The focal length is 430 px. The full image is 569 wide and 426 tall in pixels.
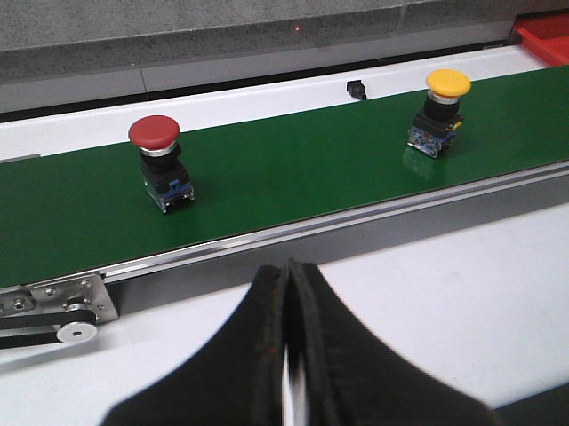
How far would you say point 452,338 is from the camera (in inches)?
14.31

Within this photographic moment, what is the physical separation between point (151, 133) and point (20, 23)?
0.38 metres

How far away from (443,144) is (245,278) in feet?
0.73

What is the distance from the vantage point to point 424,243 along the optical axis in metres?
0.43

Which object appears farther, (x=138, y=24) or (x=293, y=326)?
(x=138, y=24)

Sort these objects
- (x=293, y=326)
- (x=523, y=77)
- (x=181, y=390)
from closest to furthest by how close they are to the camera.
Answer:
(x=181, y=390)
(x=293, y=326)
(x=523, y=77)

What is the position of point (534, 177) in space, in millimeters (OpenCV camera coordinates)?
(238, -15, 419)

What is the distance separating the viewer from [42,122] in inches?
22.49

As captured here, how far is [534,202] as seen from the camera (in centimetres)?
47.3

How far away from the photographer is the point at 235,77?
629 mm

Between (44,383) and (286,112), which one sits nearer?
(44,383)

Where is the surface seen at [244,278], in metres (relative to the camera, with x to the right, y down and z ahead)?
(-0.038, 0.079, 0.407)

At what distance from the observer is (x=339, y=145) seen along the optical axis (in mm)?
432

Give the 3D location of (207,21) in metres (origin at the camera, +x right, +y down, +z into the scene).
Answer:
(-0.100, -0.222, 0.566)

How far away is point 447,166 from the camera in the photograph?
40.9 centimetres

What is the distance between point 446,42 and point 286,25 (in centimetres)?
27.4

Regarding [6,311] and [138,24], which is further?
[138,24]

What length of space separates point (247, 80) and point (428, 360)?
0.45 meters

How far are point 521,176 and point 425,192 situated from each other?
101 millimetres

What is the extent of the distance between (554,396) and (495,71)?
0.49m

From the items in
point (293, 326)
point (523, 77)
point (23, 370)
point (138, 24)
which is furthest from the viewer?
point (138, 24)

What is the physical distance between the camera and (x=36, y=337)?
0.33m

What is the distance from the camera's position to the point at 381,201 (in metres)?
0.38
